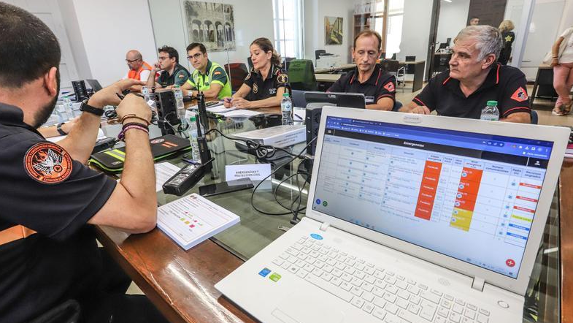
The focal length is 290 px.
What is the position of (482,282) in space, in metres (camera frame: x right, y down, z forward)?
(0.35, 0.21, 0.52)

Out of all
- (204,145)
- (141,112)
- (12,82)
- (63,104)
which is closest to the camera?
(12,82)

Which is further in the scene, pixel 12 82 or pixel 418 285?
pixel 12 82

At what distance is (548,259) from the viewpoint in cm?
65

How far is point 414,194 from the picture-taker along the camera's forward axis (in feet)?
1.92

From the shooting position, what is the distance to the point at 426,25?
7.06m

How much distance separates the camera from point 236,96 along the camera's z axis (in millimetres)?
2816

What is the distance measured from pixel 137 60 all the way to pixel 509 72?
4.25 meters

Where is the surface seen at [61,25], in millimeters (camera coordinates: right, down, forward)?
(-3766, -2265, 4674)

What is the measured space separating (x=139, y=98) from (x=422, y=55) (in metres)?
7.89

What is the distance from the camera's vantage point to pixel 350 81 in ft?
8.07

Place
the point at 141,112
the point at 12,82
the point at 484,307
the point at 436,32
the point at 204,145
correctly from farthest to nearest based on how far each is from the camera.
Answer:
the point at 436,32 → the point at 204,145 → the point at 141,112 → the point at 12,82 → the point at 484,307

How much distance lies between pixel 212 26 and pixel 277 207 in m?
5.44

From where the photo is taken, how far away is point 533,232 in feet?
1.61

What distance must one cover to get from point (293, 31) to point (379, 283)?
7.56 m

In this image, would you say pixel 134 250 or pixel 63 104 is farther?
pixel 63 104

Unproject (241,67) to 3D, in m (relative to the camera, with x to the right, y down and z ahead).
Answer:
(-0.73, -1.50, 4.57)

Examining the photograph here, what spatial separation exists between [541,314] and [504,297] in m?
0.09

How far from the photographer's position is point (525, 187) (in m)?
0.50

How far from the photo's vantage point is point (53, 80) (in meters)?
0.76

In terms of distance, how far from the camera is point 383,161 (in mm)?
618

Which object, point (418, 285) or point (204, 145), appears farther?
point (204, 145)

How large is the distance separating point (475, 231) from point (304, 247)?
0.33 meters
